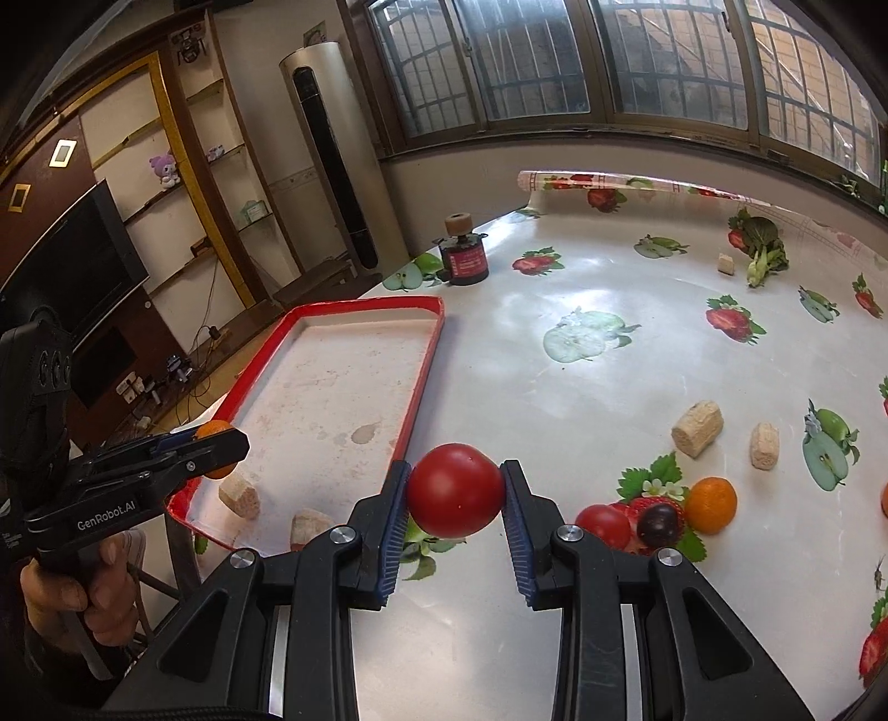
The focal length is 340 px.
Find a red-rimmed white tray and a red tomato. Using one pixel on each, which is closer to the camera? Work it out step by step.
Red-rimmed white tray: pixel (325, 404), depth ≈ 31.3 cm
Red tomato: pixel (454, 489), depth ≈ 10.1 cm
Depths: 10.1 < 31.3
Closer: red tomato
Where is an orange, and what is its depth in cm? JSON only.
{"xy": [710, 504], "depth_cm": 14.5}
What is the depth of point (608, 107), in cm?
94.1
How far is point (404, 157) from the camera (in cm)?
172.2
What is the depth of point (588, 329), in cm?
31.8
